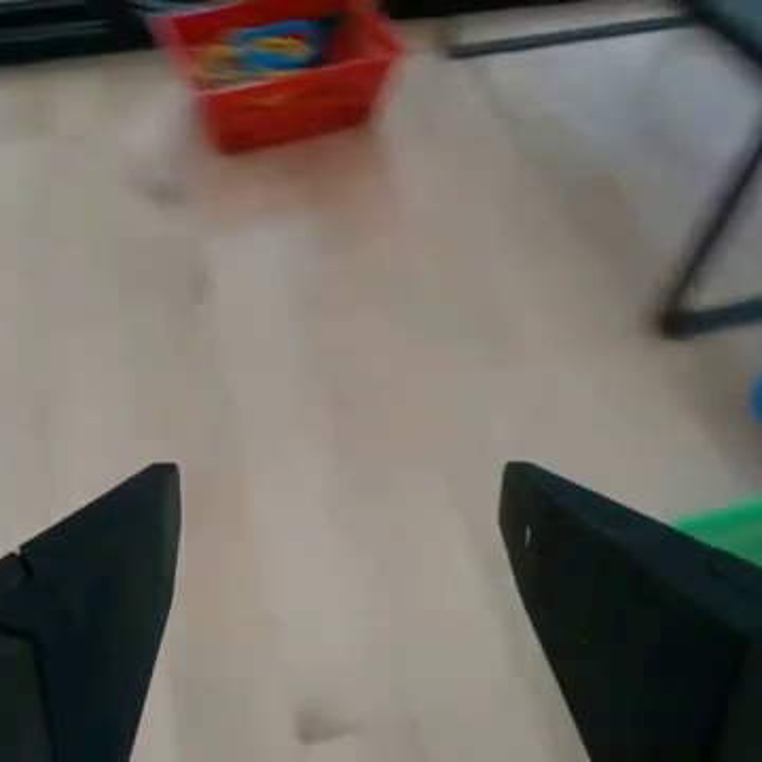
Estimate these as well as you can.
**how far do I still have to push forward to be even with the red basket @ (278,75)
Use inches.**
Around 15.5 inches.

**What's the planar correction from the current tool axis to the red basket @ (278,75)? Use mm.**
Left 16 millimetres and up 83 millimetres.

